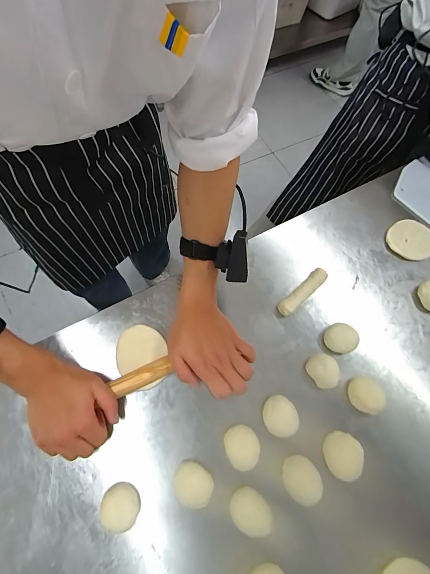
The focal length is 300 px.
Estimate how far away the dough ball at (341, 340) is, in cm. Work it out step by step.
Endpoints: (322, 338), (359, 338)
Real span ≈ 6.1 cm
Apparent span = 359 − 322 = 37 px
Depth = focal length × real span ÷ apparent span = 300 × 6.1 ÷ 37 = 49.5 cm
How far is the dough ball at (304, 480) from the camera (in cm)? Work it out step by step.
Endpoints: (302, 455), (302, 505)
Real span ≈ 6.8 cm
Apparent span = 505 − 455 = 50 px
Depth = focal length × real span ÷ apparent span = 300 × 6.8 ÷ 50 = 40.8 cm
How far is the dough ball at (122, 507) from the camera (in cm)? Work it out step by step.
Endpoints: (120, 481), (119, 533)
Real span ≈ 6.8 cm
Apparent span = √((120 − 119)² + (533 − 481)²) = 52 px
Depth = focal length × real span ÷ apparent span = 300 × 6.8 ÷ 52 = 39.2 cm
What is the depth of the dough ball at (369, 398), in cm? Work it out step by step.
Endpoints: (347, 395), (385, 395)
Real span ≈ 5.7 cm
Apparent span = 385 − 347 = 38 px
Depth = focal length × real span ÷ apparent span = 300 × 5.7 ÷ 38 = 45.0 cm
